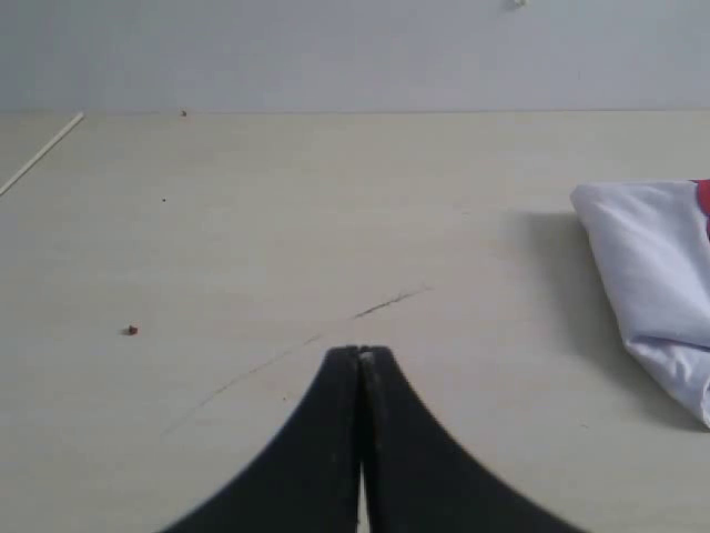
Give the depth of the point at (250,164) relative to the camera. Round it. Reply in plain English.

About 0.57m from the camera.

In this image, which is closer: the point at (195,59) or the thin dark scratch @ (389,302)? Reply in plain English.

It looks like the thin dark scratch @ (389,302) is nearer.

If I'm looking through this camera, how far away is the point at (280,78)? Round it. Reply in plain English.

The point at (280,78) sits about 0.64m away.

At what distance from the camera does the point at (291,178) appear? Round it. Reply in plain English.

Approximately 0.54m.

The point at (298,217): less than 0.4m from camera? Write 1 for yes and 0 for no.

0

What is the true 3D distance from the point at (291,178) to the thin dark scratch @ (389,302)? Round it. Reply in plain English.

Best guess: 0.20m.

